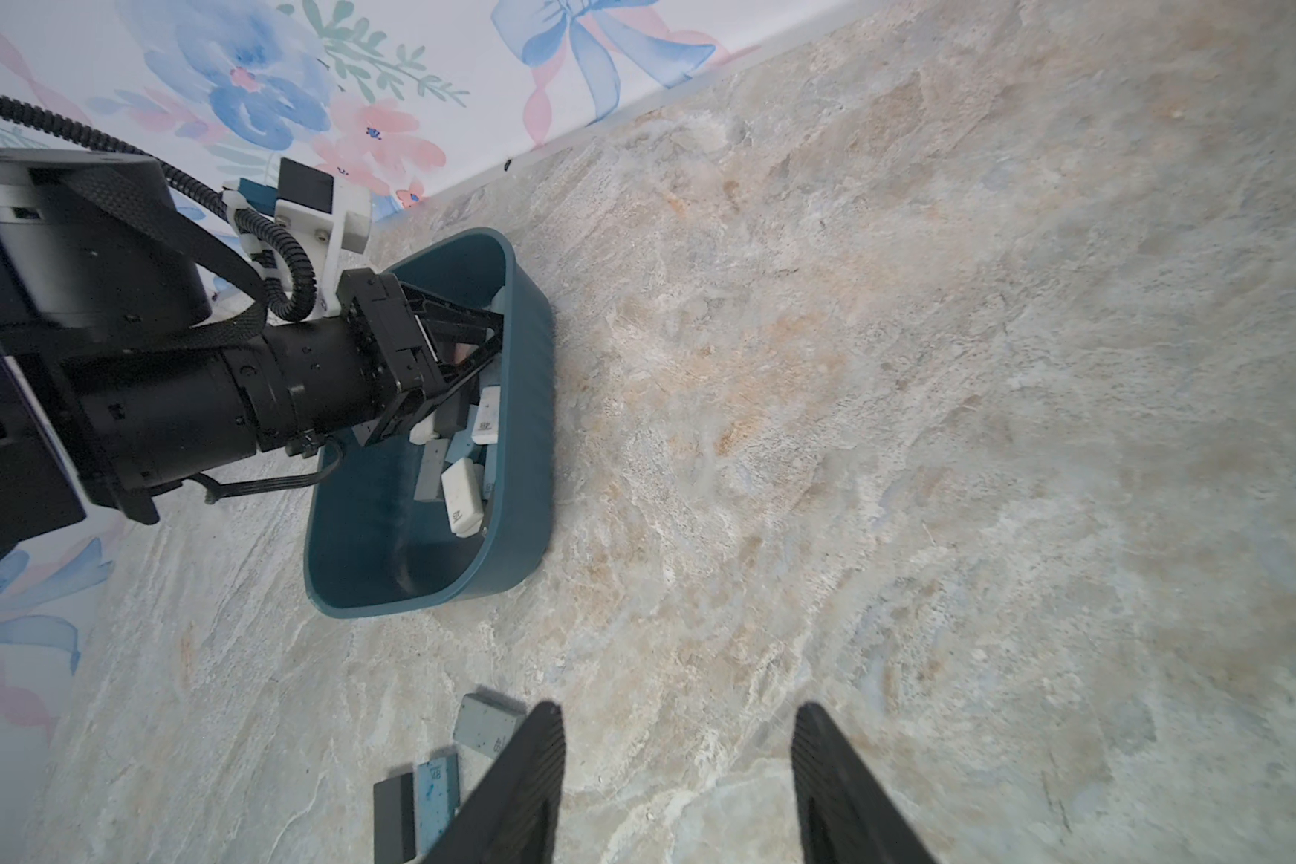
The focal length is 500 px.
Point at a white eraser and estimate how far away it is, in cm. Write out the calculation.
Location: (458, 481)
Edge pixels: (457, 461), (469, 536)
Apparent size = sqrt((469 - 457)^2 + (536 - 461)^2) = 76 px
True size: about 4.9 cm
Distance from the camera = focal length * true size / apparent size = 500 * 4.9 / 76 = 32.2 cm
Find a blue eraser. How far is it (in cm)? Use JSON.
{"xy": [438, 775], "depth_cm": 30.5}
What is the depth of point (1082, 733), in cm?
20.5
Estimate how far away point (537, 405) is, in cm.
33.7
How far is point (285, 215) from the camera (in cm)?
27.1
